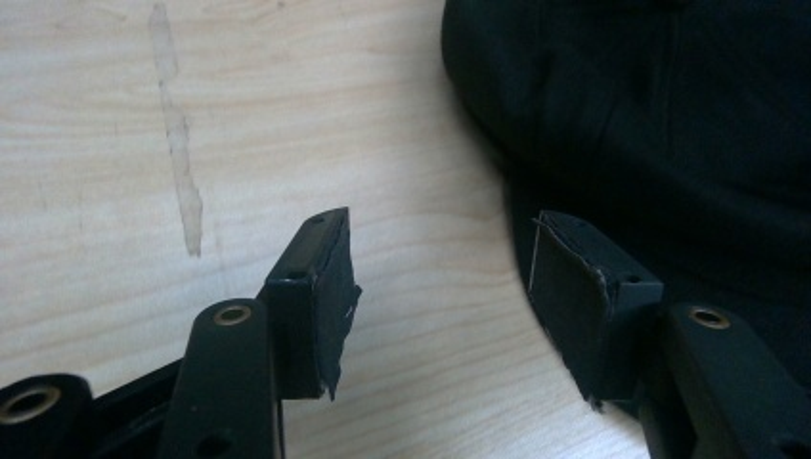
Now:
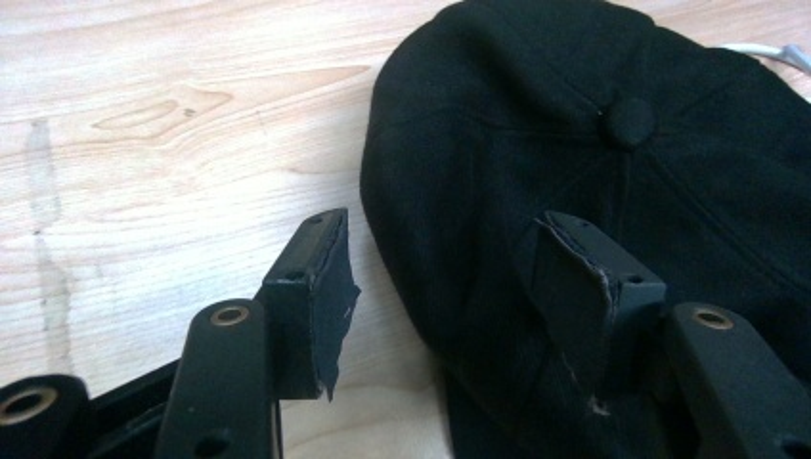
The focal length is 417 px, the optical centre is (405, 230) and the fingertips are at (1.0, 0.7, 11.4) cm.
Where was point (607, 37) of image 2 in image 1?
out of view
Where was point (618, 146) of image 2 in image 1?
[667, 6]
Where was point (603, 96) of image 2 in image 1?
out of view
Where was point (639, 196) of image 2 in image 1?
[686, 56]
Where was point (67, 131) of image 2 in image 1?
[182, 13]
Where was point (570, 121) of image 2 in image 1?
out of view
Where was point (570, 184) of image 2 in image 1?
[623, 49]
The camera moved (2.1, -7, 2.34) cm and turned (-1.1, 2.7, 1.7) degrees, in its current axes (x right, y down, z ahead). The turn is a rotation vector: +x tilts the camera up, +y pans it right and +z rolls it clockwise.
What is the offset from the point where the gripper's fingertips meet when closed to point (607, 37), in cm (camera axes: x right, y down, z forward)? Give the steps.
In image 1: out of view, so can't triangulate
Depth ~ 17.9 cm
Right of the camera = (x - centre x) * depth / focal length = (607 - 405) * 17.9 / 417 = 8.7 cm
Down from the camera = (y - centre y) * depth / focal length = (37 - 230) * 17.9 / 417 = -8.3 cm
From the fingertips = (right, down, depth) - fingertips = (8.7, -8.3, 17.9) - (1.0, 0.7, 11.4) = (7.7, -9.0, 6.5) cm
Between the fingers? no
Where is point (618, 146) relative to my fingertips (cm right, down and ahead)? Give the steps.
In image 1: (667, 6)
Lens distortion: small
Without the rotation = (667, 6) rotated by (1.1, -2.7, -1.7) degrees = (636, -5)
Disparity in y = -5 - 146 = -151 px
Pixels from centre = -5 - 230 = -235 px
Depth = (focal length * move down - pixels from centre * move ahead) / disparity = (417 * (-7) - (-235) * 2.34) / (-151) = (-2919 - (-549.9)) / (-151) = -2369.1 / (-151) = 15.7 cm
Right of the camera = (x - centre x) * depth / focal length = (618 - 405) * 15.7 / 417 = 8.0 cm
Down from the camera = (y - centre y) * depth / focal length = (146 - 230) * 15.7 / 417 = -3.2 cm
From the fingertips = (right, down, depth) - fingertips = (8.0, -3.2, 15.7) - (1.0, 0.7, 11.4) = (7.0, -3.9, 4.3) cm
Between the fingers? no
